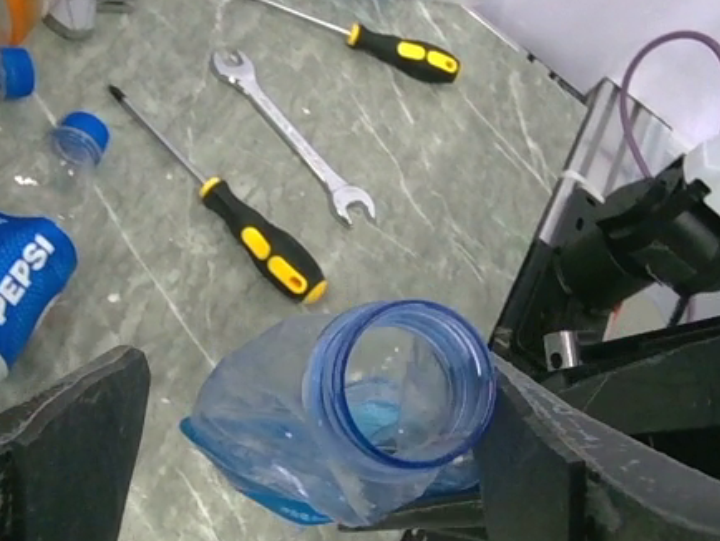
<question>In a left-right flipped copy of this image, is the screwdriver shaft at (116, 92) to the right or left of the gripper?</question>
<answer>right</answer>
<question>If the left side of the image is trimmed away right up to the gripper, is the screwdriver shaft at (116, 92) removed?</question>
<answer>yes</answer>
